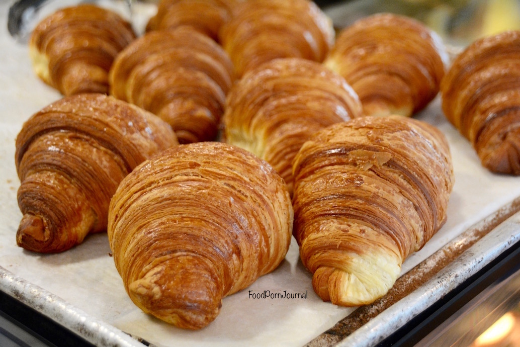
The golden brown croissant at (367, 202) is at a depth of 0.492 metres.
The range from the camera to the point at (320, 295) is 0.496 metres.
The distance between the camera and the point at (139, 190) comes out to 0.493 metres.
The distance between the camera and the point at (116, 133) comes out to 0.551 metres.
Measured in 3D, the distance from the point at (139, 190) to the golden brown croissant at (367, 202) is 0.130 metres.
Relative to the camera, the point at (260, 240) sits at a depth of 0.495 metres.
